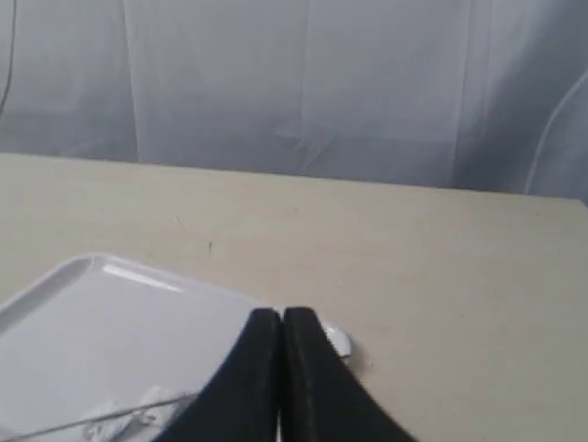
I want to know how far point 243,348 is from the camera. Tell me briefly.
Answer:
From the viewpoint of this photo, point 243,348 is 9.7 cm away.
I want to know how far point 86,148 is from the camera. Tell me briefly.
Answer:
From the viewpoint of this photo, point 86,148 is 88.4 cm away.
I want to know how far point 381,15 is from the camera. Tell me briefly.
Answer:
From the viewpoint of this photo, point 381,15 is 72.9 cm away.
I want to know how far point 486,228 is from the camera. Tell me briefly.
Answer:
From the viewpoint of this photo, point 486,228 is 63.4 cm away.
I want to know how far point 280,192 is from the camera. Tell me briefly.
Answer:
From the viewpoint of this photo, point 280,192 is 67.9 cm away.
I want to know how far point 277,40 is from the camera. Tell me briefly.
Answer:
From the viewpoint of this photo, point 277,40 is 75.9 cm away.
